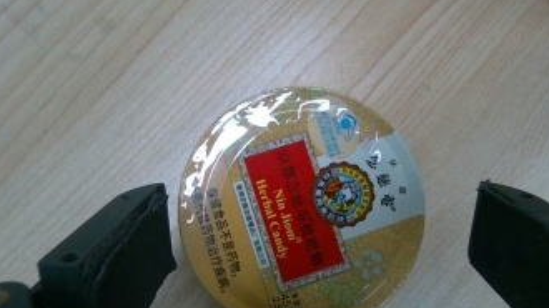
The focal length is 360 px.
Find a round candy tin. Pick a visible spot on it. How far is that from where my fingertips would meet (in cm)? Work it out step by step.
Where the fingertips would meet: at (315, 200), depth ≈ 11.2 cm
Round candy tin: at (303, 197), depth ≈ 10.0 cm
Forward = object depth - fingertip depth = 10.0 - 11.2 = -1.2 cm
Right of the fingertips ≈ -0.5 cm
Down from the fingertips ≈ -0.2 cm
Total distance = sqrt(forward^2 + right^2 + down^2) = sqrt((-1.2)^2 + (-0.5)^2 + (-0.2)^2) = 1.3 cm
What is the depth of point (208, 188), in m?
0.098
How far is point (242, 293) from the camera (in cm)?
9.6
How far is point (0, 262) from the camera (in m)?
0.114
